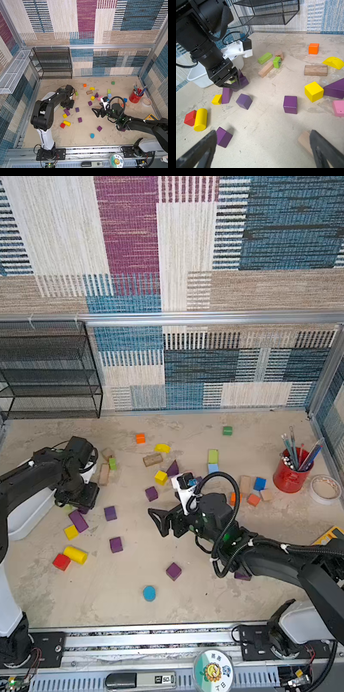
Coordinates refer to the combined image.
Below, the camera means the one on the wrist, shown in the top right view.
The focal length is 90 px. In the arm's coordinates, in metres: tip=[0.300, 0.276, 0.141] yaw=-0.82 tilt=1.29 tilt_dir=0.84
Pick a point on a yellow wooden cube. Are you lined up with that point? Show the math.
Yellow wooden cube: at (314, 91)
Spot straight below the gripper: (284, 162)
Gap right in the picture ≈ 0.092 m
Gap up in the picture ≈ 0.114 m
Picture right, in the arm's axes = (cos(yaw), sin(yaw)) = (cos(-0.82), sin(-0.82)) = (0.682, -0.731)
Picture up, in the arm's axes = (-sin(yaw), cos(yaw)) = (0.731, 0.682)
Move = gap right × picture right + gap up × picture up = 0.092 × (0.682, -0.731) + 0.114 × (0.731, 0.682) = (0.146, 0.010) m
New position = tip + move = (0.300, 0.276) + (0.146, 0.010) = (0.446, 0.286) m
Length of the move = √(0.146² + 0.010²) = 0.146 m
Lined up (within 0.02 m)? 0.146 ≥ 0.02, so no
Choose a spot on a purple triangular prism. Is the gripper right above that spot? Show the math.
Purple triangular prism: at (335, 89)
Spot straight below the gripper: (284, 162)
Gap right in the picture ≈ 0.135 m
Gap up in the picture ≈ 0.109 m
Picture right, in the arm's axes = (cos(yaw), sin(yaw)) = (cos(-0.82), sin(-0.82)) = (0.682, -0.731)
Picture up, in the arm's axes = (-sin(yaw), cos(yaw)) = (0.731, 0.682)
Move = gap right × picture right + gap up × picture up = 0.135 × (0.682, -0.731) + 0.109 × (0.731, 0.682) = (0.172, -0.024) m
New position = tip + move = (0.300, 0.276) + (0.172, -0.024) = (0.472, 0.252) m
Length of the move = √(0.172² + (-0.024)²) = 0.174 m
Lined up (within 0.02 m)? 0.174 ≥ 0.02, so no
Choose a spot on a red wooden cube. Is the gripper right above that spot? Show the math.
Red wooden cube: at (189, 117)
Spot straight below the gripper: (284, 162)
Gap right in the picture ≈ -0.267 m
Gap up in the picture ≈ 0.107 m
Picture right, in the arm's axes = (cos(yaw), sin(yaw)) = (cos(-0.82), sin(-0.82)) = (0.682, -0.731)
Picture up, in the arm's axes = (-sin(yaw), cos(yaw)) = (0.731, 0.682)
Move = gap right × picture right + gap up × picture up = -0.267 × (0.682, -0.731) + 0.107 × (0.731, 0.682) = (-0.104, 0.268) m
New position = tip + move = (0.300, 0.276) + (-0.104, 0.268) = (0.196, 0.544) m
Length of the move = √((-0.104)² + 0.268²) = 0.287 m
Lined up (within 0.02 m)? 0.287 ≥ 0.02, so no
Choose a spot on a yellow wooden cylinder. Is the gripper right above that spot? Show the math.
Yellow wooden cylinder: at (200, 119)
Spot straight below the gripper: (284, 162)
Gap right in the picture ≈ -0.226 m
Gap up in the picture ≈ 0.098 m
Picture right, in the arm's axes = (cos(yaw), sin(yaw)) = (cos(-0.82), sin(-0.82)) = (0.682, -0.731)
Picture up, in the arm's axes = (-sin(yaw), cos(yaw)) = (0.731, 0.682)
Move = gap right × picture right + gap up × picture up = -0.226 × (0.682, -0.731) + 0.098 × (0.731, 0.682) = (-0.082, 0.232) m
New position = tip + move = (0.300, 0.276) + (-0.082, 0.232) = (0.218, 0.508) m
Length of the move = √((-0.082)² + 0.232²) = 0.246 m
Lined up (within 0.02 m)? 0.246 ≥ 0.02, so no
